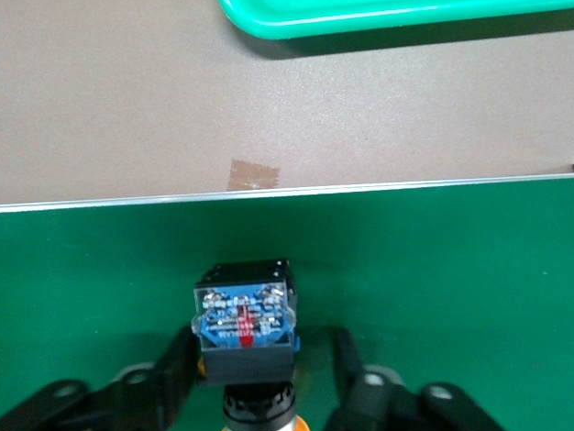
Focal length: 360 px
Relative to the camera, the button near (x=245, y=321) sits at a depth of 0.119m.
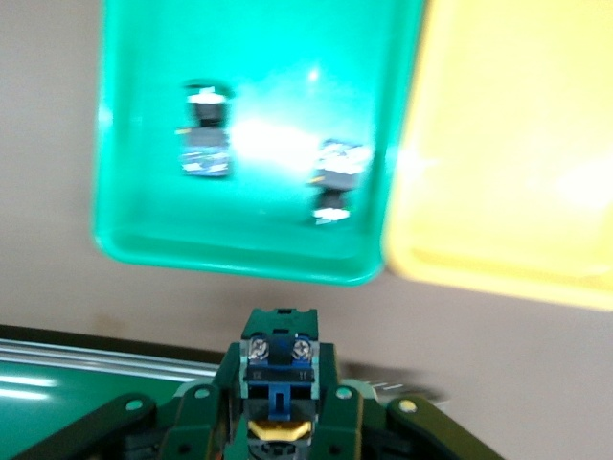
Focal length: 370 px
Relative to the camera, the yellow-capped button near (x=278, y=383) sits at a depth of 0.128m.
